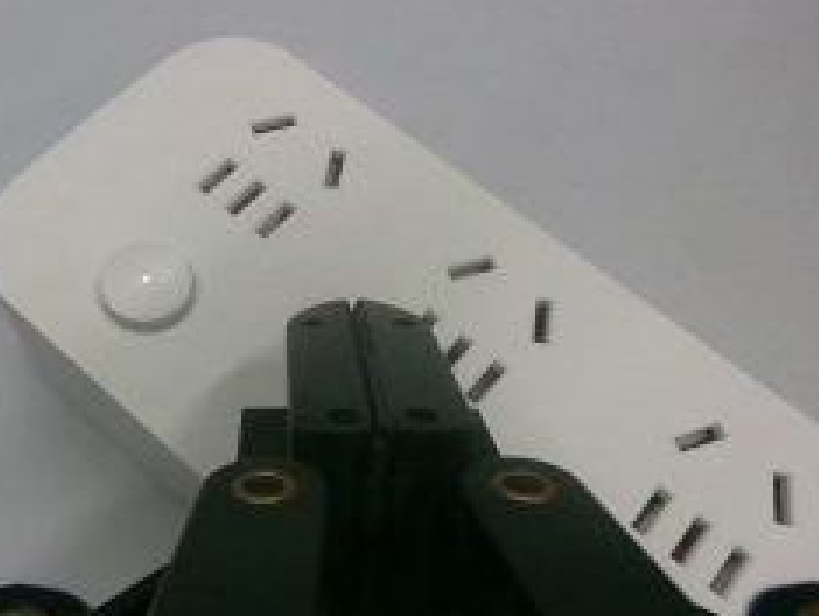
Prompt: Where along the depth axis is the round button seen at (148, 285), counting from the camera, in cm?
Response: 11.6

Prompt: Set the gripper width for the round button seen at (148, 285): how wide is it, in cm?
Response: 1.4

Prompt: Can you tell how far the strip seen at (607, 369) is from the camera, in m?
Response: 0.116

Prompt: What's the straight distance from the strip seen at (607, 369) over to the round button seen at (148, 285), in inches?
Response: 2.8

